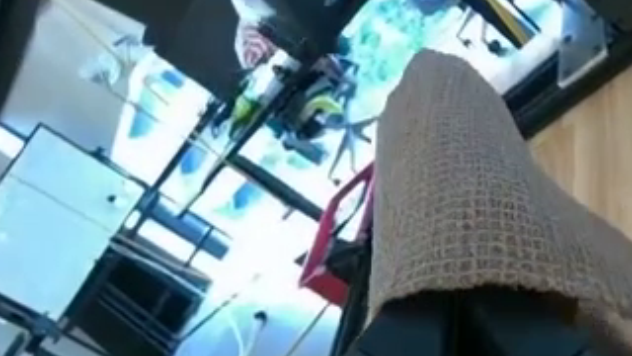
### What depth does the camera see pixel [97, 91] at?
Pixel [97, 91] sits about 4.384 metres away.

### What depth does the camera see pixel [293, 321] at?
Pixel [293, 321] sits about 3.262 metres away.

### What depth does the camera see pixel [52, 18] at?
Pixel [52, 18] sits about 4.130 metres away.

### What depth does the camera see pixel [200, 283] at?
Pixel [200, 283] sits about 5.054 metres away.

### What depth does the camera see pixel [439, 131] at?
Pixel [439, 131] sits about 0.125 metres away.

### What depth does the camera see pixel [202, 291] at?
Pixel [202, 291] sits about 5.058 metres away.

